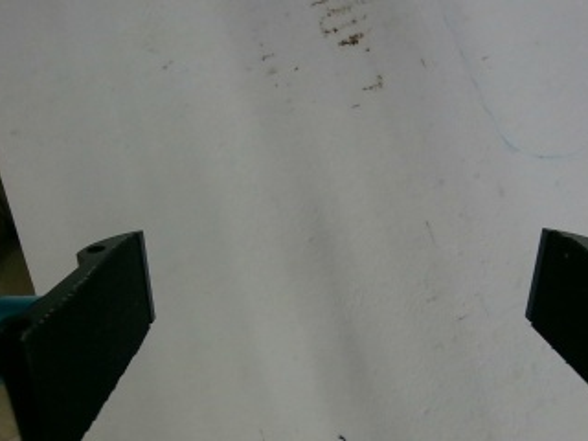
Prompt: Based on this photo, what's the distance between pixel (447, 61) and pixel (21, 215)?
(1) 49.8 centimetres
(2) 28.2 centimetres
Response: (2)

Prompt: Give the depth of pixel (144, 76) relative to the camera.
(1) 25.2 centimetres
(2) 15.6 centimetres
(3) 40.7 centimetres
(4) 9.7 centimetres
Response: (1)

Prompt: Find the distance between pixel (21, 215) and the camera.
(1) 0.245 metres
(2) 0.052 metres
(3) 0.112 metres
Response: (1)

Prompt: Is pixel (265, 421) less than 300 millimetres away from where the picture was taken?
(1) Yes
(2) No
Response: (1)

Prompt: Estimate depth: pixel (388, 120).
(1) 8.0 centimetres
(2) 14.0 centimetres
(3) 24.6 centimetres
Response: (3)

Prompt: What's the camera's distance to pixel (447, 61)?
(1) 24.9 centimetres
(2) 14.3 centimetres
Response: (1)

